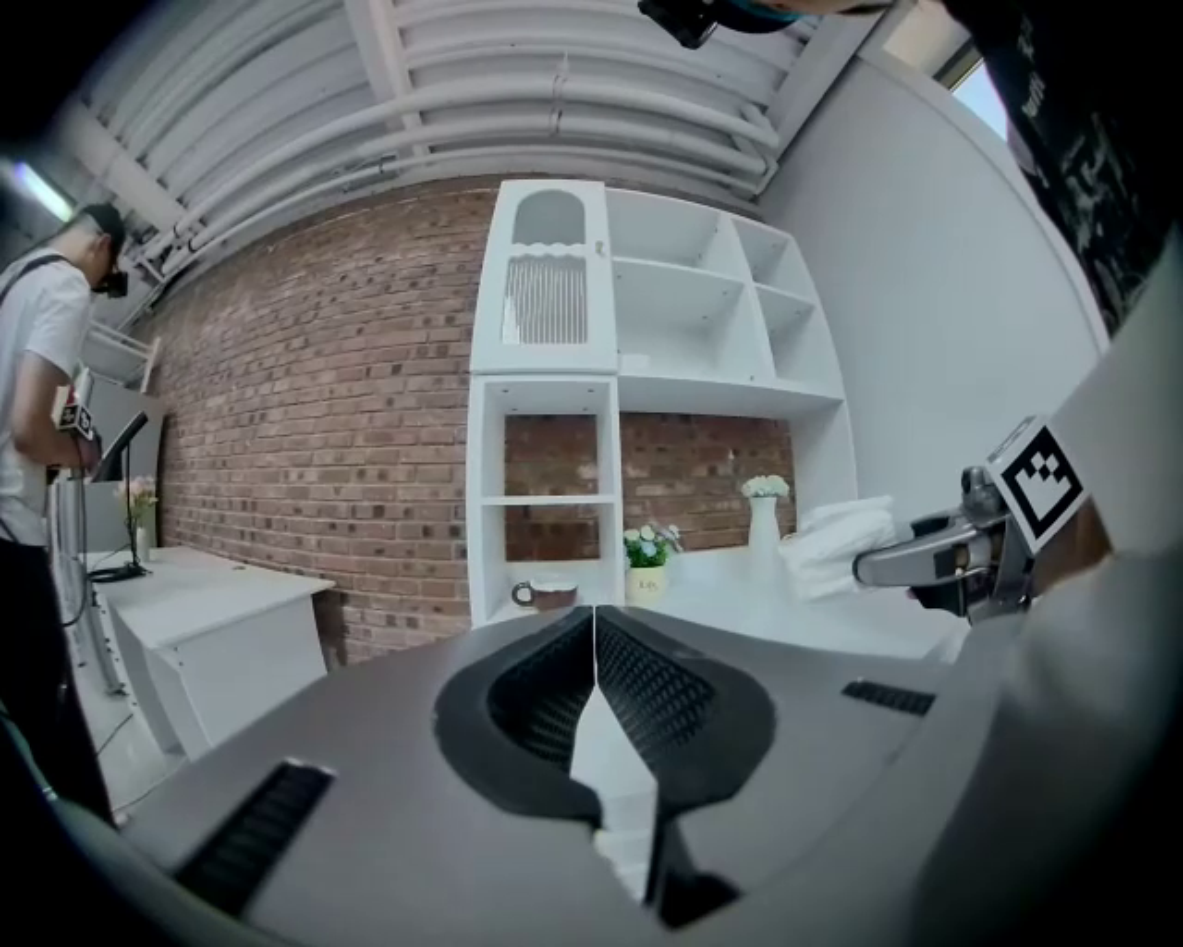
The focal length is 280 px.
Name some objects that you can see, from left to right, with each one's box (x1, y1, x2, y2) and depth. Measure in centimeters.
- white shelf cabinet: [468, 181, 858, 625], 54.9 cm
- brown mug: [510, 581, 577, 610], 51.4 cm
- white vase: [627, 566, 667, 609], 63.1 cm
- white vase: [749, 496, 780, 581], 69.5 cm

